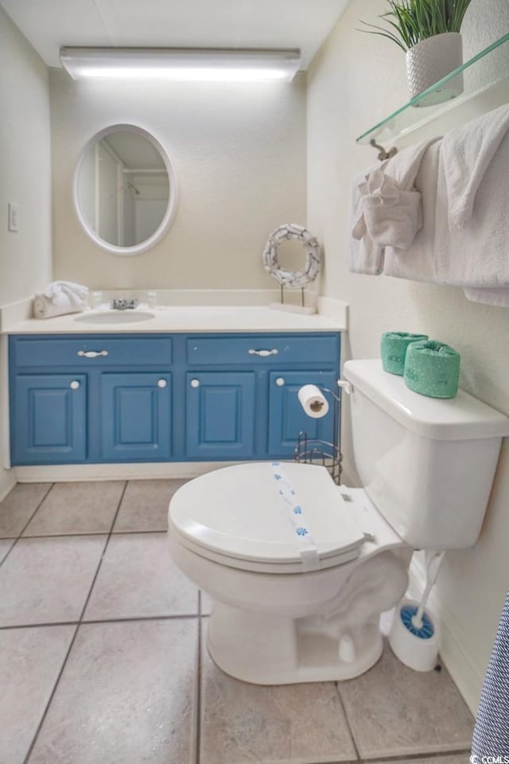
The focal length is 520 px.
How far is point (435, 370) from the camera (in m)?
1.171
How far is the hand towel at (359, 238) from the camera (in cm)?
147.0
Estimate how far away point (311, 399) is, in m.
1.593
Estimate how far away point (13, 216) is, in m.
2.270
